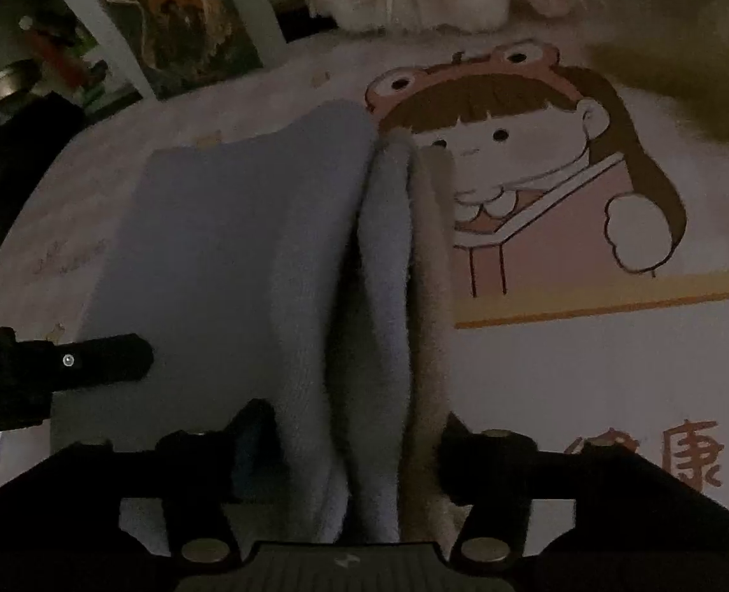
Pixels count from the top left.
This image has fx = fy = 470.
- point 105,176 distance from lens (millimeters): 434
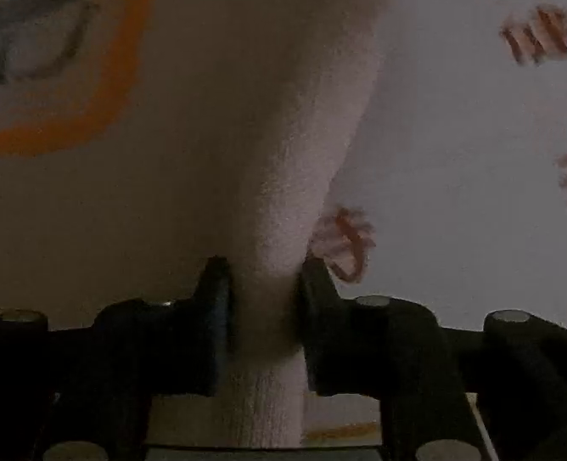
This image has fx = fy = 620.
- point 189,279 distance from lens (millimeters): 201
